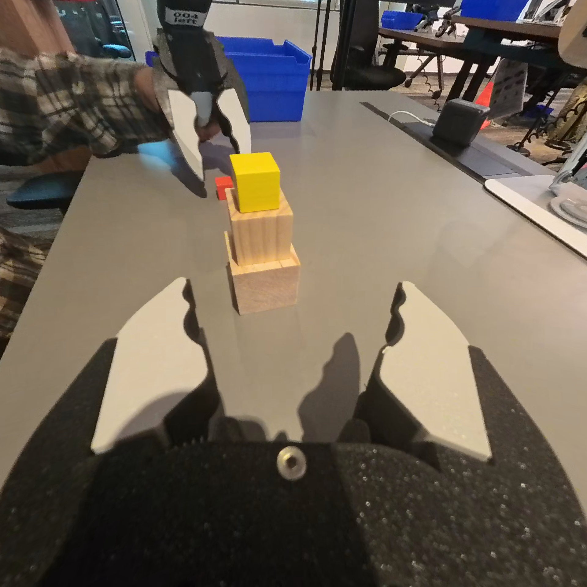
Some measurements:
Does the camera see the point at (324, 145) at a greater distance than the point at (124, 88)?
a) No
b) Yes
b)
Quick one: the point at (384, 422) nearer the lens than the point at (313, 225)?
a) Yes
b) No
a)
From where this photo was taken, how far away is the point at (312, 505)?
a) 0.9 inches
b) 1.7 inches
b)
Would you say the point at (482, 298) or the point at (122, 116) is farther from the camera?
a) the point at (482, 298)
b) the point at (122, 116)
b)
Estimate, in the real 3D scene, the distance from the point at (124, 88) to the point at (482, 298).
a) 9.2 inches
b) 39.5 inches
c) 81.6 inches
d) 19.1 inches
d)
dist the point at (384, 422) to the point at (312, 505)? Report lengths in inches.
1.4 inches
